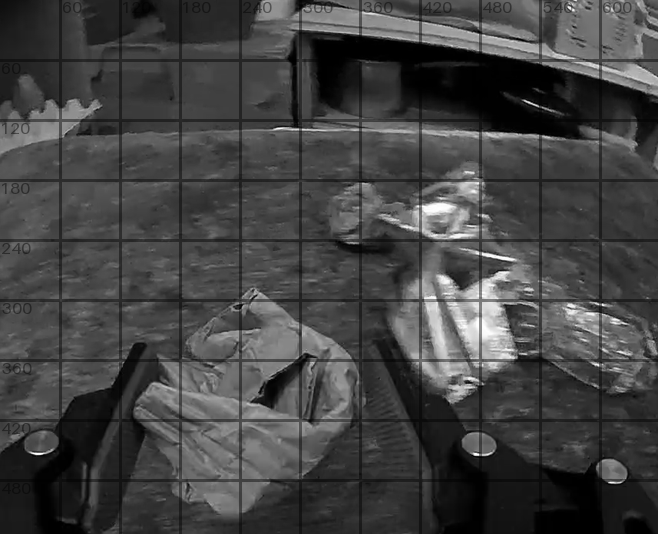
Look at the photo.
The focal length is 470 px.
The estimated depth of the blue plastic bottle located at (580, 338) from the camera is 0.236 m.
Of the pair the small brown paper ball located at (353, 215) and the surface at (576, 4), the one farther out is the surface at (576, 4).
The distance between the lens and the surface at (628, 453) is 0.200 m.
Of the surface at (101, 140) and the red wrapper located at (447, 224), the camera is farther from the surface at (101, 140).
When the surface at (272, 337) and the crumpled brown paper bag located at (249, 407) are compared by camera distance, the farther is the surface at (272, 337).
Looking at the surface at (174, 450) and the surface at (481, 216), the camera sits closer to the surface at (174, 450).
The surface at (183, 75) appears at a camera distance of 0.676 m.
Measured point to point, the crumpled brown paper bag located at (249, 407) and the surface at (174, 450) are 0.019 m apart.
